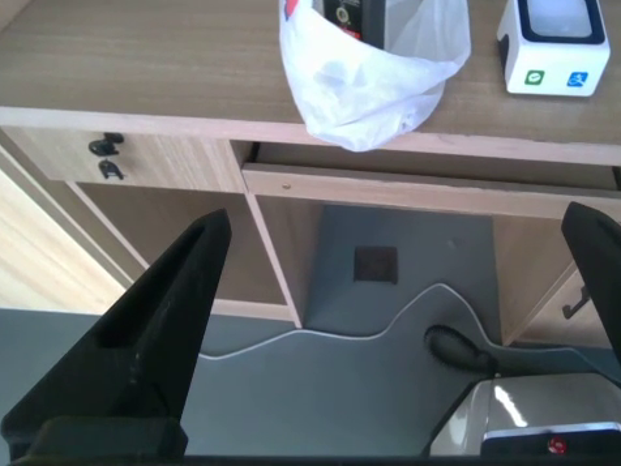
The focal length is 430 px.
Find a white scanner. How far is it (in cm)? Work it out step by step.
Position in the image: (557, 43)
Opposite edges: (500, 46), (609, 46)
Apparent span = 609 - 500 = 109 px
Real span ≈ 11.0 cm
Depth = focal length × real span / apparent span = 430 × 11.0 / 109 = 43.4 cm
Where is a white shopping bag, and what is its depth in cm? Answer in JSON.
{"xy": [362, 75], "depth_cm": 37.7}
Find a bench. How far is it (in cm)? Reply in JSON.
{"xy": [133, 75], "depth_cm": 51.0}
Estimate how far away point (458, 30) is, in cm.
48.5
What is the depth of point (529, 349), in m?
1.04
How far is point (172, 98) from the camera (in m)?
0.49
